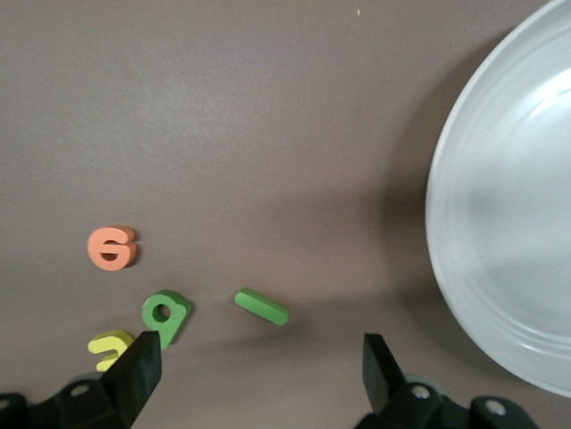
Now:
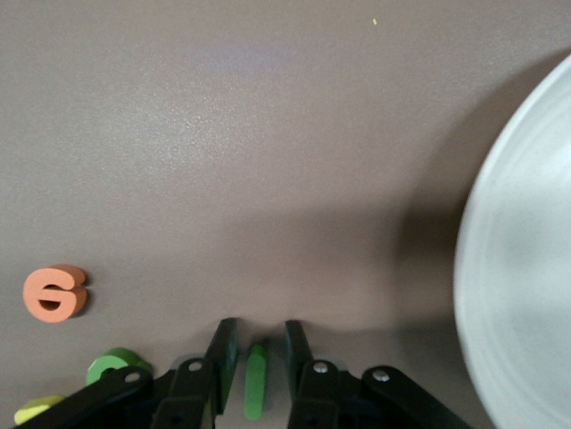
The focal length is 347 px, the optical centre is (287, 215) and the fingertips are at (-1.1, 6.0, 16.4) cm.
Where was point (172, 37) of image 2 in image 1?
[194, 33]
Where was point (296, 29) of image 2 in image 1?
[295, 21]
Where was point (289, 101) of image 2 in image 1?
[292, 82]
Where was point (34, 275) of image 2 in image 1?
[96, 233]
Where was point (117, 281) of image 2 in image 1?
[160, 236]
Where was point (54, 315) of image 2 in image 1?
[113, 265]
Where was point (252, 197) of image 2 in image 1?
[265, 161]
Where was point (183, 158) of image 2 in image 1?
[208, 133]
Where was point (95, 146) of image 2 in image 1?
[135, 127]
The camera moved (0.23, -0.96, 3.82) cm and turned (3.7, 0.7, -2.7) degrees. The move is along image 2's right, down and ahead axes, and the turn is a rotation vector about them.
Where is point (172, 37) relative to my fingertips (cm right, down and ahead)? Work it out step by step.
In image 1: (194, 33)
Lens distortion: small
Corrected for the turn = (194, 33) rotated by (-3.7, -0.7, 2.7) degrees = (200, 56)
Parallax in x = 200 - 172 = 28 px
Pixels from centre = 200 - 287 = -87 px
Depth = (focal length * move right - pixels from centre * move ahead) / parallax = (347 * 0.23 - (-87) * 3.82) / 28 = (79.81 - (-332.34)) / 28 = 412.15 / 28 = 14.7 cm
Right of the camera ~ -4.9 cm
Down from the camera ~ -7.7 cm
Offset = (right, down, depth) - fingertips = (-4.9, -7.7, 14.7) - (-1.1, 6.0, 16.4) = (-3.8, -13.7, -1.7) cm
Would the fingertips close on that exact spot? no
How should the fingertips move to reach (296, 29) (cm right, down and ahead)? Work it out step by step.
In image 1: (295, 21)
Lens distortion: small
Corrected for the turn = (295, 21) rotated by (-3.7, -0.7, 2.7) degrees = (299, 50)
Parallax in y = 50 - 29 = 21 px
Pixels from centre = 50 - 215 = -165 px
Depth = (focal length * move down - pixels from centre * move ahead) / parallax = (347 * (-0.96) - (-165) * 3.82) / 21 = (-333.12 - (-630.3)) / 21 = 297.18 / 21 = 14.2 cm
Right of the camera = (x - centre x) * depth / focal length = (296 - 287) * 14.2 / 347 = 0.4 cm
Down from the camera = (y - centre y) * depth / focal length = (29 - 215) * 14.2 / 347 = -7.6 cm
Offset = (right, down, depth) - fingertips = (0.4, -7.6, 14.2) - (-1.1, 6.0, 16.4) = (1.5, -13.6, -2.2) cm
Would the fingertips close on that exact spot? no
